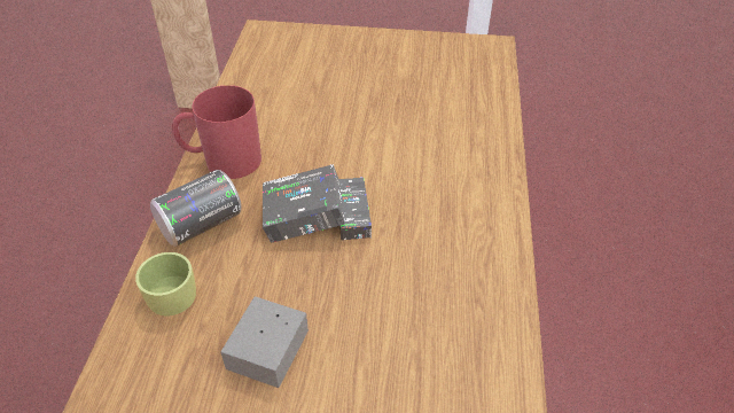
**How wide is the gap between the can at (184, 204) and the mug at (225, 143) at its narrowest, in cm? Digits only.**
3.8

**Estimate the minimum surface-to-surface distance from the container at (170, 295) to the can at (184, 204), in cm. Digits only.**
3.5

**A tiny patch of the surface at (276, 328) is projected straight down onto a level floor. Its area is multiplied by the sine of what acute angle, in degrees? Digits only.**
90

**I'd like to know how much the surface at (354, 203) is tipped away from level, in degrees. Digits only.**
0

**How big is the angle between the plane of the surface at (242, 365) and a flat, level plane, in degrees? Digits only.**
89

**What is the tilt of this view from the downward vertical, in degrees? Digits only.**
44

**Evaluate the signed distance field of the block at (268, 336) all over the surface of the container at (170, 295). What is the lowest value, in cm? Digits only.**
8.7

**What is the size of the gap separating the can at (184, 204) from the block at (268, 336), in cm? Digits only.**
15.3

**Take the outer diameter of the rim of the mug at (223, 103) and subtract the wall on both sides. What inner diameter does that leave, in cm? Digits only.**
9.1

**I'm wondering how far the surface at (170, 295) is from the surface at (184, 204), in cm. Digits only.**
13.8

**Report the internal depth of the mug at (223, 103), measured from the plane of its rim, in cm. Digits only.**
11.4

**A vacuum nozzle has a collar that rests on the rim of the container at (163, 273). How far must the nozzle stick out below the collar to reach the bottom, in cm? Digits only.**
4.3

